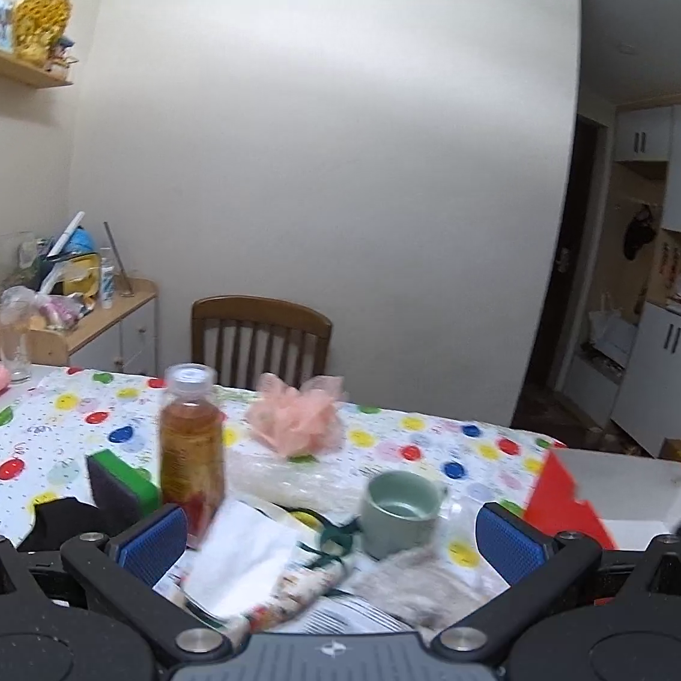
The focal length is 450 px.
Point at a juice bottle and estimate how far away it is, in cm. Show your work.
Pixel: (191, 421)
Endpoints: (160, 455), (223, 455)
Size in pixels = 223 - 160 = 63 px
Physical size ≈ 5.9 cm
Depth = focal length * physical size / size in pixels = 450 * 5.9 / 63 = 42.1 cm
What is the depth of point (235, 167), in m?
1.195
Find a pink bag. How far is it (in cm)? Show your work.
Pixel: (291, 421)
Endpoints: (246, 413), (338, 418)
Size in pixels = sqrt((338 - 246)^2 + (418 - 413)^2) = 92 px
Physical size ≈ 12.9 cm
Depth = focal length * physical size / size in pixels = 450 * 12.9 / 92 = 63.1 cm
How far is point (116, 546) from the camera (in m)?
0.098
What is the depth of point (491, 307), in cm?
140.3
